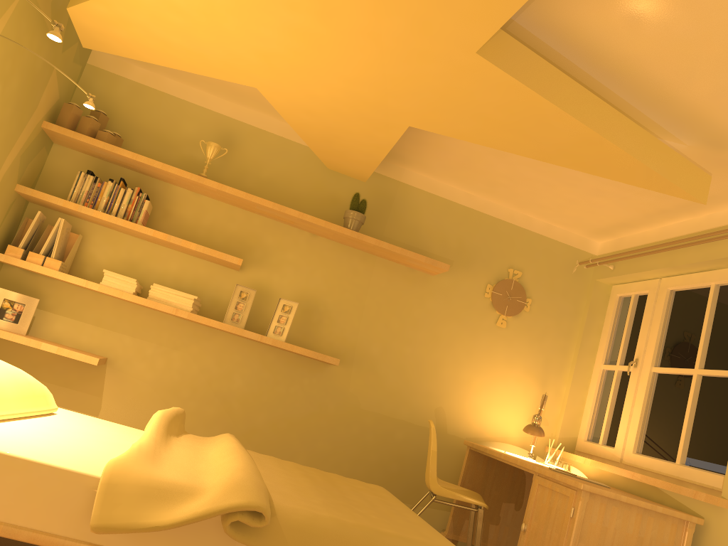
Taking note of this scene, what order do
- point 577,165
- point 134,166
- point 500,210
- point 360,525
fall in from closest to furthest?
point 360,525
point 577,165
point 134,166
point 500,210

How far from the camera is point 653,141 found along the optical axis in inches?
113

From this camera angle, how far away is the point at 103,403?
383 cm

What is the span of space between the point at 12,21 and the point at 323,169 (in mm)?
2007

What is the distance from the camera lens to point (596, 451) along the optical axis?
420 centimetres

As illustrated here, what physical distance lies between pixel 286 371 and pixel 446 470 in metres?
1.29

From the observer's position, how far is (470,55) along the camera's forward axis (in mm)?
2413

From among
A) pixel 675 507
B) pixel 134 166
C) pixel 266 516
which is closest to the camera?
pixel 266 516

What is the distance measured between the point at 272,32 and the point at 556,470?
8.61 ft

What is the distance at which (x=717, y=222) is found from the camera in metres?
3.64

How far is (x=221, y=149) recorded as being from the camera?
417cm

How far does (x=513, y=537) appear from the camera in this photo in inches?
164

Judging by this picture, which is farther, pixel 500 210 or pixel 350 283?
pixel 500 210

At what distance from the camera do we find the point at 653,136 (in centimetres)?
287

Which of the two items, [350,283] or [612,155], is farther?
[350,283]

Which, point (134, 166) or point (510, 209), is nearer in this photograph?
point (134, 166)

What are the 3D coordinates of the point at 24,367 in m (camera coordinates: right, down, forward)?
(-2.02, 0.56, 3.75)

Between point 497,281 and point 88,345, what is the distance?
2.75 meters

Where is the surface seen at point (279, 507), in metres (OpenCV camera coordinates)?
(-0.25, 0.71, 1.90)

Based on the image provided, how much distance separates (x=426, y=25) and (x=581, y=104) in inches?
31.2

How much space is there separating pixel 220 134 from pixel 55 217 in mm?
1156

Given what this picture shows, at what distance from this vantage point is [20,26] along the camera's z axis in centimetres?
298

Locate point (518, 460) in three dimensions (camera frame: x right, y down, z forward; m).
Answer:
(0.85, 1.04, 3.48)
